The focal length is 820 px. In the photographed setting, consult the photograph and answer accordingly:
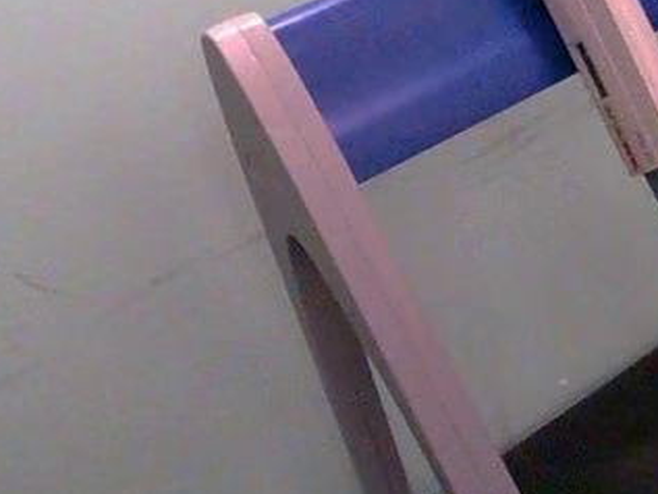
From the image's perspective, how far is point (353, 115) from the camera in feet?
0.949

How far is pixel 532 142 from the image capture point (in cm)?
47.3

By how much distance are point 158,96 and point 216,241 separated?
3.14 inches

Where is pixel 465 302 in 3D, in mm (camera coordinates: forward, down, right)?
(475, 31, 79)

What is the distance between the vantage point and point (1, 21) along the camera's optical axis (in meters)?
0.366

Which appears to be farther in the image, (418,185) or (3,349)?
(418,185)

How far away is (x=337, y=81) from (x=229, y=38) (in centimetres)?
4.1

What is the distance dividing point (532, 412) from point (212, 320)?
20.6 cm

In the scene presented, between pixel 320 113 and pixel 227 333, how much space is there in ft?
0.610

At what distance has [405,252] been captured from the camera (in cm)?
45.8

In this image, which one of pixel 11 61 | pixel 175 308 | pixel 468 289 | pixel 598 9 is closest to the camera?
pixel 598 9

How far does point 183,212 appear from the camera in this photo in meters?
0.415

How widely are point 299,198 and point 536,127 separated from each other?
9.31 inches

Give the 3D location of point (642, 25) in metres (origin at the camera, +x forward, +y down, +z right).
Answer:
(0.271, -0.074, 0.105)

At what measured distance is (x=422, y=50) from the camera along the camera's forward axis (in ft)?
0.955

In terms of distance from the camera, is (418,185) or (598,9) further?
(418,185)

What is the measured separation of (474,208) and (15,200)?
0.806ft

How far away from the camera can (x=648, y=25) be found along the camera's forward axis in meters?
0.276

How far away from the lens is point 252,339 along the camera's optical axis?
0.442 m

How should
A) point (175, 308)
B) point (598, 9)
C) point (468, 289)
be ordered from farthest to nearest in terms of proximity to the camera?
1. point (468, 289)
2. point (175, 308)
3. point (598, 9)

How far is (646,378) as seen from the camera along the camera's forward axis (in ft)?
1.629

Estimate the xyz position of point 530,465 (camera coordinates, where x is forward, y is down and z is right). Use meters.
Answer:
(0.473, 0.125, 0.115)
